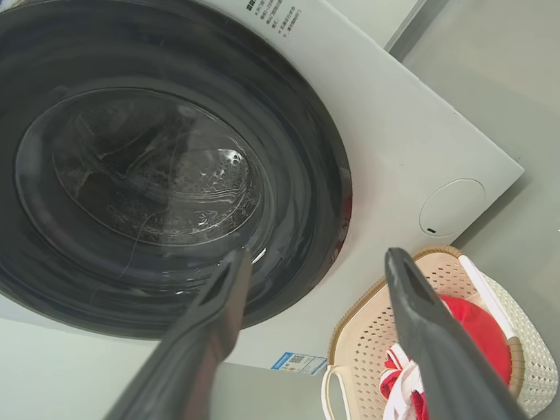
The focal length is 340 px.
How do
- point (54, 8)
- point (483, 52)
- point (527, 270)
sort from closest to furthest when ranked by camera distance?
point (54, 8)
point (527, 270)
point (483, 52)

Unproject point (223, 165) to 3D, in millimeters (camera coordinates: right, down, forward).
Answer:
(-79, -62, 510)

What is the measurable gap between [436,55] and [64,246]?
3.166 feet

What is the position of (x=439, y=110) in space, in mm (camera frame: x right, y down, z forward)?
(208, -131, 433)

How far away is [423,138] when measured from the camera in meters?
0.449

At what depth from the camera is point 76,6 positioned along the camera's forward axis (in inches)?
13.16

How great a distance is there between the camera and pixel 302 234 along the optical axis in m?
0.488

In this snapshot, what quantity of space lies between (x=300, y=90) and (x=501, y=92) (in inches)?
19.91

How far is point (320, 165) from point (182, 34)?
7.65 inches

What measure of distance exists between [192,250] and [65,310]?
19.9 centimetres

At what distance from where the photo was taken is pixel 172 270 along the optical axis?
22.84 inches

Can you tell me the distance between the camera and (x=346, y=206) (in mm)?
464

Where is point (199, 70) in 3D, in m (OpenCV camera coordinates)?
(-0.080, -0.142, 0.380)

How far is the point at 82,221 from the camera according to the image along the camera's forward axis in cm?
51.7

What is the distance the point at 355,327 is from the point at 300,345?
0.145 meters

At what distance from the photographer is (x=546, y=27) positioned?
60.4 cm

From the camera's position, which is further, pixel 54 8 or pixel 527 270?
pixel 527 270

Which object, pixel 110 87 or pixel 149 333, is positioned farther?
pixel 149 333

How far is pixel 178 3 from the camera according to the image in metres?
0.345

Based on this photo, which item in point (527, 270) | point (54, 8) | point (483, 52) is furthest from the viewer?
point (483, 52)

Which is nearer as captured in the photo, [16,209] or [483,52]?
[16,209]

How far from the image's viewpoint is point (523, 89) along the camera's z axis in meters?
0.595

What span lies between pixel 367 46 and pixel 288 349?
1.788 feet
